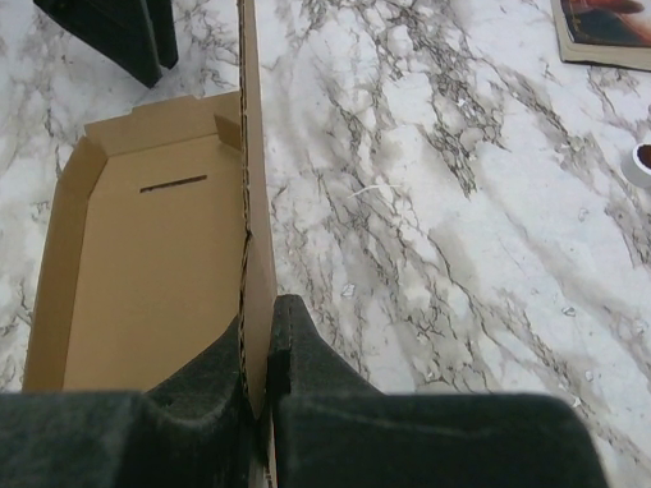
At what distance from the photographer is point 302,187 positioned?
1.212ft

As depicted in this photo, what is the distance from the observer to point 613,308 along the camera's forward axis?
340mm

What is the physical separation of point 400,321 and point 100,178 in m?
0.236

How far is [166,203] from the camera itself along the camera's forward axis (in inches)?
13.36

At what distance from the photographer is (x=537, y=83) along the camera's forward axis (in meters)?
0.430

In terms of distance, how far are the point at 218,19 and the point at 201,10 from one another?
0.020 m

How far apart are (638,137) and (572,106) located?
0.181 feet

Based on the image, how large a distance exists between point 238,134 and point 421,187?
138mm

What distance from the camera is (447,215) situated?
1.199 ft

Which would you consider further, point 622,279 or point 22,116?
point 22,116

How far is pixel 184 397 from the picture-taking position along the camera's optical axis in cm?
7.4

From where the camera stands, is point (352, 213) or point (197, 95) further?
point (197, 95)

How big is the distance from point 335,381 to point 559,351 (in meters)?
0.285

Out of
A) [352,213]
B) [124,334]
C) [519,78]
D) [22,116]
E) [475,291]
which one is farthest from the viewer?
[519,78]

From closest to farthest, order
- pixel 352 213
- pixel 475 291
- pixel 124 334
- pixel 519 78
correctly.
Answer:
pixel 124 334 < pixel 475 291 < pixel 352 213 < pixel 519 78

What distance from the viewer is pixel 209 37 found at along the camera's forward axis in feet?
1.430

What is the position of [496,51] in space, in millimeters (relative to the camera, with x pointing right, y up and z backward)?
(149, 168, -445)

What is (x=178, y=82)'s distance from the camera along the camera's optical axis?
410 mm

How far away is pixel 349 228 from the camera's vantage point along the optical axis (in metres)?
0.356

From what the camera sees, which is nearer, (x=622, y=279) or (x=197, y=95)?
(x=622, y=279)

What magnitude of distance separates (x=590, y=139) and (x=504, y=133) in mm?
68

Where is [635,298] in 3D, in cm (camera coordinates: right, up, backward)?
(20.5, -3.6, -34.4)

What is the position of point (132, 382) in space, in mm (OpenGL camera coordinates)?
(-108, -77, -274)
